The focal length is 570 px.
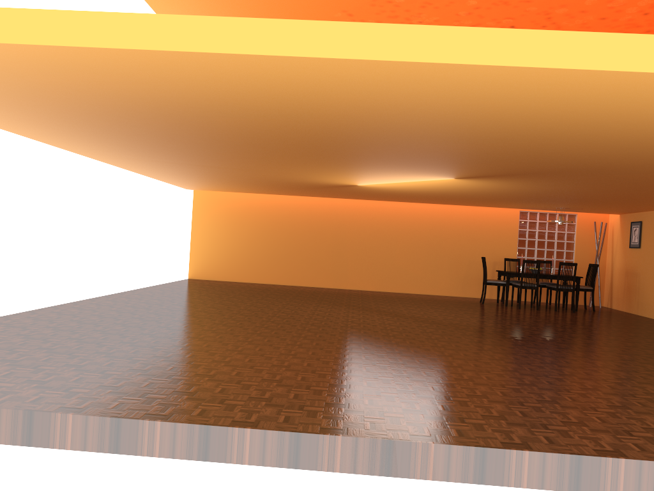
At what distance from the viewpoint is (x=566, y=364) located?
15.3ft

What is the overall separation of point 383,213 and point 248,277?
291cm

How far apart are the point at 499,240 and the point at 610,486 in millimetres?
8629

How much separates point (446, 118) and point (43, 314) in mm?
4319

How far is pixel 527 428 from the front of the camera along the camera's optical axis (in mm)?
2863

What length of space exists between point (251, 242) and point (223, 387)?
25.9ft

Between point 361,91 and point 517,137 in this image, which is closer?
point 361,91

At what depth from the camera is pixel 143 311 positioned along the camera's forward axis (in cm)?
618

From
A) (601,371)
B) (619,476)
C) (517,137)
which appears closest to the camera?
(619,476)

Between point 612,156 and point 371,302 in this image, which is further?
point 371,302

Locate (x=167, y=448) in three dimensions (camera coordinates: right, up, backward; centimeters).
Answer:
(-74, -94, -262)

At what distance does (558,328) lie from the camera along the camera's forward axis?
6933 millimetres

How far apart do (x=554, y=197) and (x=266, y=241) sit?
5.36m

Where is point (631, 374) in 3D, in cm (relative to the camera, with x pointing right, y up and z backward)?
(238, -100, -441)

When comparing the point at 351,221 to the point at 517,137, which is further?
the point at 351,221

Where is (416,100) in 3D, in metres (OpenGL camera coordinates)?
(0.51, 0.83, -3.22)

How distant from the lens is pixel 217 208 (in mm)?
11107

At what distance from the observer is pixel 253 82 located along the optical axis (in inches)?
121

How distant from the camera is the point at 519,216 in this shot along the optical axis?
10.8m

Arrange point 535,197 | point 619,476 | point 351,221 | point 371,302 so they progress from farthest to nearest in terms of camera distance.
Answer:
point 351,221 → point 371,302 → point 535,197 → point 619,476

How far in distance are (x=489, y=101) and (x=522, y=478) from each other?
6.39ft

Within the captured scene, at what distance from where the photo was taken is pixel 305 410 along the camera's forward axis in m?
2.94

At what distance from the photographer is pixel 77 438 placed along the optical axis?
2.65 metres
